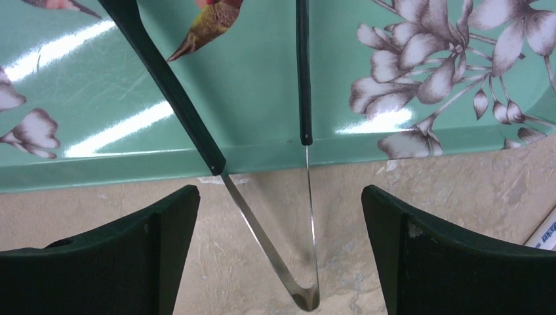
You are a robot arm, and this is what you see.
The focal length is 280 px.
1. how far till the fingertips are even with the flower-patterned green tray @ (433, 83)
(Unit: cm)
Approximately 5.9 centimeters
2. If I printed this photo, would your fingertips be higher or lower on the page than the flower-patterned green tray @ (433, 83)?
Lower
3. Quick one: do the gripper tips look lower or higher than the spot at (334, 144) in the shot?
Lower
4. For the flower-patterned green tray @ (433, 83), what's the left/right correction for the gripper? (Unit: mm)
91 millimeters right
